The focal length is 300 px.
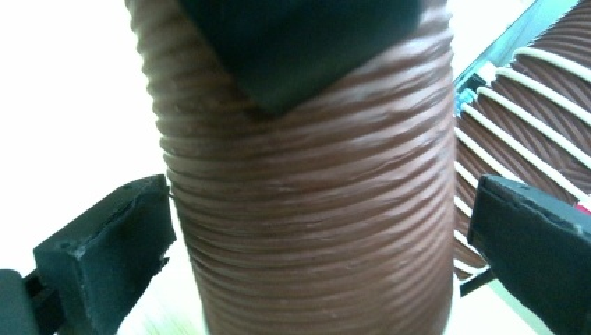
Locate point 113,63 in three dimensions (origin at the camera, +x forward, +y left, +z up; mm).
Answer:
(273, 164, 94)

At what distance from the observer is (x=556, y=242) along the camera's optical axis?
6.3cm

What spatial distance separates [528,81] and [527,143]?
33mm

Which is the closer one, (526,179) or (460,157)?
(526,179)

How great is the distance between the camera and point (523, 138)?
0.518 ft

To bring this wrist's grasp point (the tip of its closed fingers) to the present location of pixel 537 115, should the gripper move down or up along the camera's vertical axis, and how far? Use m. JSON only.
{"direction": "up", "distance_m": 0.033}

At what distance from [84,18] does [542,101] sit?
0.381m

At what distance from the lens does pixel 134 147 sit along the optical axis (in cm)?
21.7

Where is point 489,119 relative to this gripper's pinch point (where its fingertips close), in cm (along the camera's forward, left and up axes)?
(5.9, -10.2, 3.4)

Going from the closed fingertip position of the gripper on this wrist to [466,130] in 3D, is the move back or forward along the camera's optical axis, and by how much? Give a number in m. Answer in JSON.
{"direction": "forward", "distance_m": 0.068}

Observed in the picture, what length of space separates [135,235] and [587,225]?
0.315ft

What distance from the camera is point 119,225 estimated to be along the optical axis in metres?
0.064

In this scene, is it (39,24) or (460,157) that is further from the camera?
(39,24)

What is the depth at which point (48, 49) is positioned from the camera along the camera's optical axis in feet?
0.762

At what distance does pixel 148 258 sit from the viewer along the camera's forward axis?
7.4cm

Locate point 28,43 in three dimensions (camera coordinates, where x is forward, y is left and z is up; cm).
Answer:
(22.4, 19.7, 9.1)

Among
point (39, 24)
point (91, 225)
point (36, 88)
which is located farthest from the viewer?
point (39, 24)

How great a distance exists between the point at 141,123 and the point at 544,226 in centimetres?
25.1

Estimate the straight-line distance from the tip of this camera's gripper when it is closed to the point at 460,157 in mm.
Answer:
111

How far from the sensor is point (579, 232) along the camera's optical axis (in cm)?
6.0

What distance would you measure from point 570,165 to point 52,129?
0.291m

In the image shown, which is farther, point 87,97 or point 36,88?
point 87,97

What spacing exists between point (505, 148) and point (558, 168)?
0.080 ft

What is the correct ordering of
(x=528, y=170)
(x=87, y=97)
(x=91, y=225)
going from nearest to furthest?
1. (x=91, y=225)
2. (x=528, y=170)
3. (x=87, y=97)

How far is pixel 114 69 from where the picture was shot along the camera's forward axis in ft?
0.883

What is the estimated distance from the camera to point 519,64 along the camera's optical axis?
17.1 centimetres

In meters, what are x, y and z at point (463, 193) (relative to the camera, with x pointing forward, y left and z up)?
(0.174, -0.097, -0.015)
